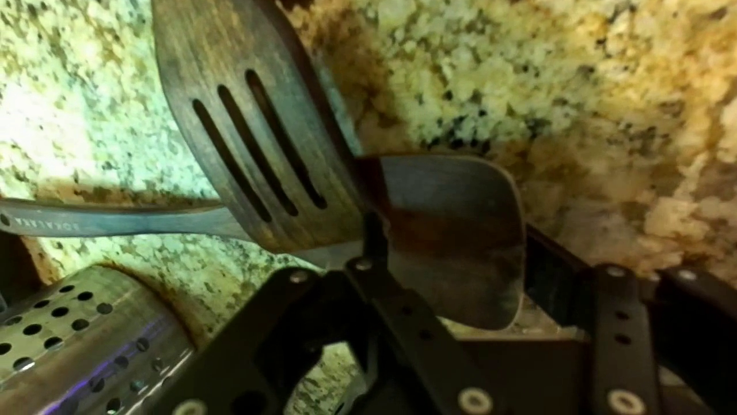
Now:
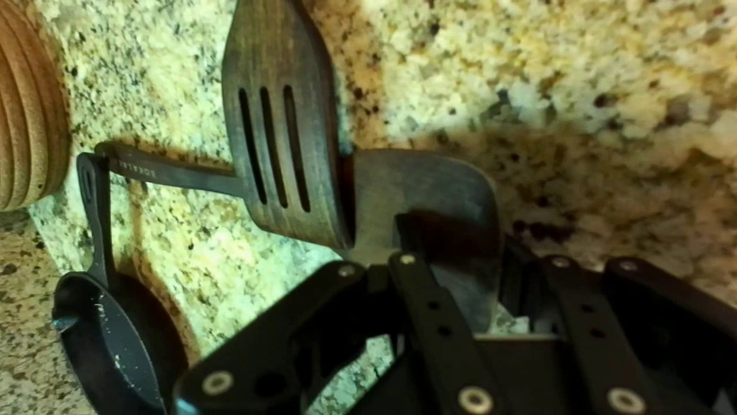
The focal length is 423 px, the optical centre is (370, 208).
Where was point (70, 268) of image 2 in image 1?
out of view
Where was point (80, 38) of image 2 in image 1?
out of view
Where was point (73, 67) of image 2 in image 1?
out of view
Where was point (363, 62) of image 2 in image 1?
out of view
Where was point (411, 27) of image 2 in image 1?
out of view
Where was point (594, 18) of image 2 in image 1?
out of view
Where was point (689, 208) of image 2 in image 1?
out of view
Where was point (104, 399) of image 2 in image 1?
out of view
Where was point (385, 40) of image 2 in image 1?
out of view
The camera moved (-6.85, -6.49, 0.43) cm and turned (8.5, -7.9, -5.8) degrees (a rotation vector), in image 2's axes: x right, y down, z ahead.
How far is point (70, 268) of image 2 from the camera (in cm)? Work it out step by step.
In image 1: out of view, so can't triangulate
Depth by eye ≈ 42.6 cm
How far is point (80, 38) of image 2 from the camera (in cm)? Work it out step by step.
In image 1: out of view, so can't triangulate
Depth by eye ≈ 30.9 cm
